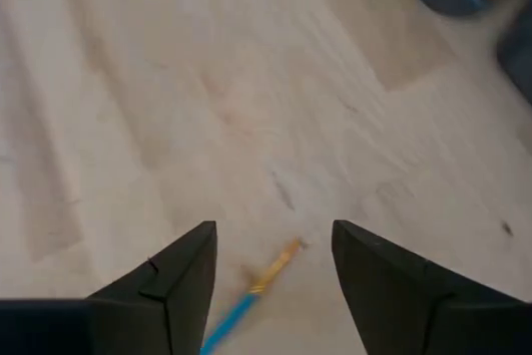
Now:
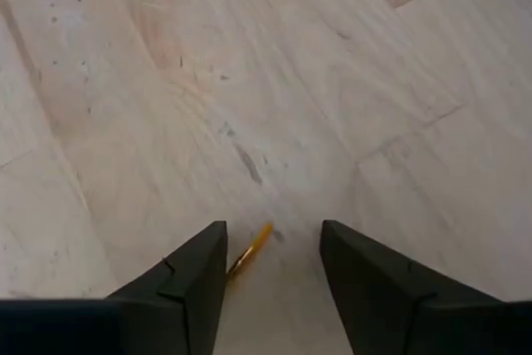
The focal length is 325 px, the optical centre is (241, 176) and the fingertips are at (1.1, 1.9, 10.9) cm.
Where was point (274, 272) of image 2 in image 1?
[303, 277]
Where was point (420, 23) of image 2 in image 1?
[405, 105]
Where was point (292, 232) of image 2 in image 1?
[315, 244]
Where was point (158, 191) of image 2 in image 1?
[222, 211]
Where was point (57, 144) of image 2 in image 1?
[149, 175]
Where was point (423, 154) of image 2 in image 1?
[405, 196]
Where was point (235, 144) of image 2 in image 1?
[276, 182]
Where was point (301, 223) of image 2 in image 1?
[320, 238]
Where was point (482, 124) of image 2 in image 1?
[445, 179]
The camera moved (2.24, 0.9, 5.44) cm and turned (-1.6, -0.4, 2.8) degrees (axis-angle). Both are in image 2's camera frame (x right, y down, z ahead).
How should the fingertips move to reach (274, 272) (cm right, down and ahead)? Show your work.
In image 1: (303, 277)
Lens distortion: small
With the camera's turn undone = (303, 277) rotated by (1.6, 0.4, -2.8) degrees = (309, 264)
Parallax in x = 309 − 274 = 35 px
Pixels from centre = 309 − 241 = 68 px
Depth = (focal length × move right − pixels from centre × move ahead) / parallax = (325 × 2.24 − 68 × 5.44) / 35 = (728 − 369.92) / 35 = 358.08 / 35 = 10.2 cm
Right of the camera = (x − centre x) × depth / focal length = (274 − 241) × 10.2 / 325 = 1.0 cm
Down from the camera = (y − centre y) × depth / focal length = (272 − 176) × 10.2 / 325 = 3.0 cm
Offset = (right, down, depth) − fingertips = (1.0, 3.0, 10.2) − (1.1, 1.9, 10.9) = (-0.1, 1.1, -0.7) cm
Between the fingers? yes
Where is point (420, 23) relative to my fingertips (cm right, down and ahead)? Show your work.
In image 1: (405, 105)
Lens distortion: small
With the camera's turn undone = (405, 105) rotated by (1.6, 0.4, -2.8) degrees = (405, 87)
Parallax in y = 87 − 23 = 64 px
Pixels from centre = 87 − 176 = -89 px
Depth = (focal length × move down − pixels from centre × move ahead) / parallax = (325 × 0.9 − (-89) × 5.44) / 64 = (292.5 − (-484.16)) / 64 = 776.66 / 64 = 12.1 cm
Right of the camera = (x − centre x) × depth / focal length = (420 − 241) × 12.1 / 325 = 6.7 cm
Down from the camera = (y − centre y) × depth / focal length = (23 − 176) × 12.1 / 325 = -5.7 cm
Offset = (right, down, depth) − fingertips = (6.7, -5.7, 12.1) − (1.1, 1.9, 10.9) = (5.6, -7.6, 1.2) cm
Between the fingers? no
